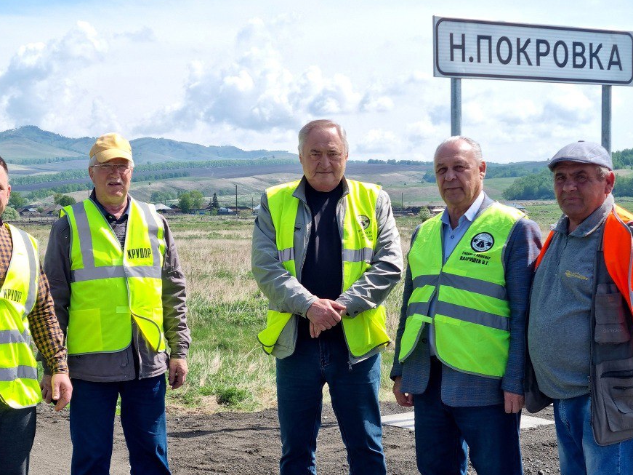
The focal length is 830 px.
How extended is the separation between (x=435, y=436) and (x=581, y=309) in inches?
41.1

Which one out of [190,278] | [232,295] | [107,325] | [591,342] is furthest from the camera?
[190,278]

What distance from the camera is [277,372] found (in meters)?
4.67

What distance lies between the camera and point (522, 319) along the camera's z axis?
13.1ft

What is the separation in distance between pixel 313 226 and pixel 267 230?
0.26m

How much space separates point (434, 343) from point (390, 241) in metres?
0.72

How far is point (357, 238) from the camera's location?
4.54 m

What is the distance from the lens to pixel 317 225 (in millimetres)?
4582

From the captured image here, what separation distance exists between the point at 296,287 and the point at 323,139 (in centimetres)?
81

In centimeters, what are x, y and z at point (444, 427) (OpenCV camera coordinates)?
(65, 97, 420)

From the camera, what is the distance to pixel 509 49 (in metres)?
6.99

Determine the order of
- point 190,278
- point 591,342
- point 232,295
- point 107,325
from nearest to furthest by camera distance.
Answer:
point 591,342 < point 107,325 < point 232,295 < point 190,278

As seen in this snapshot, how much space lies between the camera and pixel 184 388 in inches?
358

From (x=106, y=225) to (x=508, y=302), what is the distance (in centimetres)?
214

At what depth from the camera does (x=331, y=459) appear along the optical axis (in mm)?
6367

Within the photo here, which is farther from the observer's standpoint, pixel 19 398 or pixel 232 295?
pixel 232 295

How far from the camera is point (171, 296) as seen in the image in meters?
4.74

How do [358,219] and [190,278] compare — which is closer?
[358,219]

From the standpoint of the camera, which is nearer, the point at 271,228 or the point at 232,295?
the point at 271,228

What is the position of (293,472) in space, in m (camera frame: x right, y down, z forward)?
(-0.13, 1.31, 4.57)

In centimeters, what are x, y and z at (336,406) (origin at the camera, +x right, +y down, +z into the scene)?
(11, 94, 456)

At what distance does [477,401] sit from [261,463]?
2.77 metres

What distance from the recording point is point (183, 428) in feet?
24.5
